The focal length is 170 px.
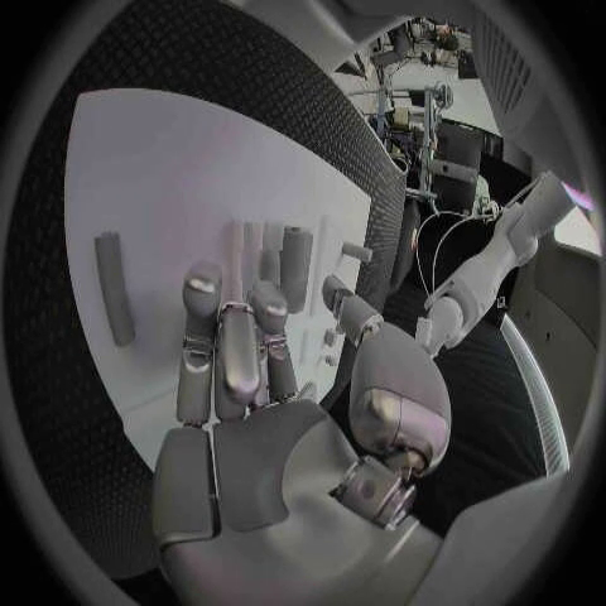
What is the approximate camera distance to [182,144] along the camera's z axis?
71mm

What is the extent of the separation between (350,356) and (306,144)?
45.5 cm

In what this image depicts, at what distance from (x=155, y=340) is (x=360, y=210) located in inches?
12.02

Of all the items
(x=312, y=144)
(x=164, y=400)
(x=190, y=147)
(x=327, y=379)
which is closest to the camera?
(x=190, y=147)

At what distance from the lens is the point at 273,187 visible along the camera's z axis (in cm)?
13.0

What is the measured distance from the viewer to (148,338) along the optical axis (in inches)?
3.42

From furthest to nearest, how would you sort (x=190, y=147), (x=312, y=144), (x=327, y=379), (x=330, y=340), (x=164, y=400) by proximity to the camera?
1. (x=327, y=379)
2. (x=330, y=340)
3. (x=312, y=144)
4. (x=164, y=400)
5. (x=190, y=147)

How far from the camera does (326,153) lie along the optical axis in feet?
0.551

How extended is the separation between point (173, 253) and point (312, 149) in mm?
153

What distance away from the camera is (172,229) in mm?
83

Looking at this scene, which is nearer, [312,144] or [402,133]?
[312,144]

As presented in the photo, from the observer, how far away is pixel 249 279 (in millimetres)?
134

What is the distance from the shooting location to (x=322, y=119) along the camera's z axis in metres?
0.146

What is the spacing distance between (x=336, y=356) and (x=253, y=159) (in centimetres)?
34.4

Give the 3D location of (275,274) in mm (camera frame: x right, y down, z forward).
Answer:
(-21, -20, 153)

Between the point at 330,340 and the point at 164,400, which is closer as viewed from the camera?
the point at 164,400

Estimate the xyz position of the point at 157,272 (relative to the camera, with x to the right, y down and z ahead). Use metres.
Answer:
(-0.088, -0.015, 0.083)

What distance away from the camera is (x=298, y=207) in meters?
0.157

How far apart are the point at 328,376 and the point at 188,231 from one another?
14.25 inches

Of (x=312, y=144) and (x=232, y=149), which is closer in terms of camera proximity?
(x=232, y=149)

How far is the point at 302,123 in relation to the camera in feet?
0.428

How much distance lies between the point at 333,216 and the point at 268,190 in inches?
4.22

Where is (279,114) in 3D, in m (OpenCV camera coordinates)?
(-0.016, -0.130, 0.111)
